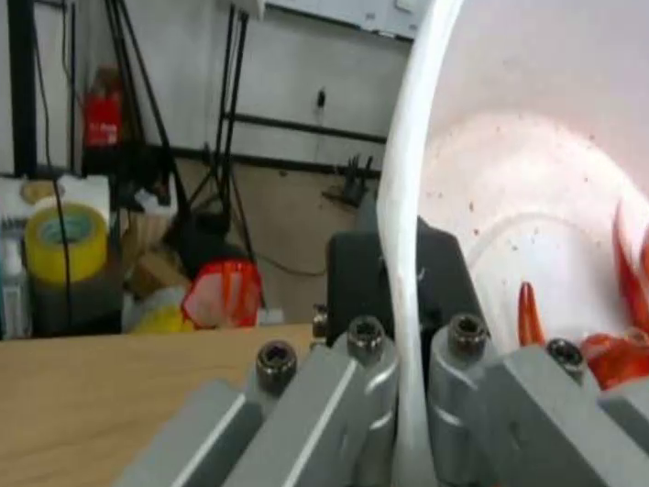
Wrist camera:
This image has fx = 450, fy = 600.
Q: Which is nearer in depth, point column 317, row 212 or point column 565, row 241?
A: Point column 565, row 241.
Q: what is distance of point column 25, row 419 to the camera
No need to be exact.
A: 18 inches.
Q: Find how much deeper point column 60, row 73 is than point column 485, row 205 in this image. No need to be exact.
A: 48 inches.
Q: Please identify which of point column 592, row 237 and point column 105, row 244 is nearest the camera.
A: Point column 592, row 237.
